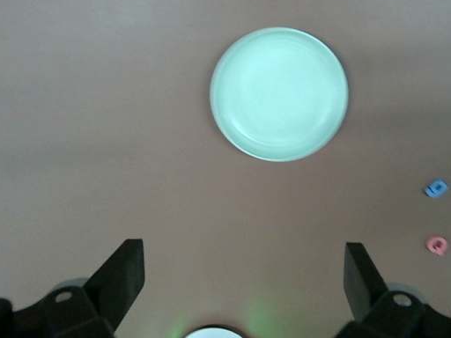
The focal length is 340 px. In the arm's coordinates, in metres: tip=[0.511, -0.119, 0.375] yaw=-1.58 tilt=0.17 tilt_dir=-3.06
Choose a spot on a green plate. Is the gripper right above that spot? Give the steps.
Green plate: at (279, 83)
Spot straight below the gripper: (255, 107)
Offset right in the picture ≈ 0.038 m
Offset up in the picture ≈ 0.037 m
Picture right, in the arm's axes = (cos(yaw), sin(yaw)) = (cos(-1.58), sin(-1.58)) = (-0.009, -1.000)
Picture up, in the arm's axes = (-sin(yaw), cos(yaw)) = (1.000, -0.009)
Move = offset right · picture right + offset up · picture up = 0.038 · (-0.009, -1.000) + 0.037 · (1.000, -0.009) = (0.037, -0.038) m
New position = tip + move = (0.511, -0.119) + (0.037, -0.038) = (0.548, -0.157) m
Length of the move = √(0.037² + (-0.038)²) = 0.053 m
Lined up (within 0.02 m)? 0.053 ≥ 0.02, so no
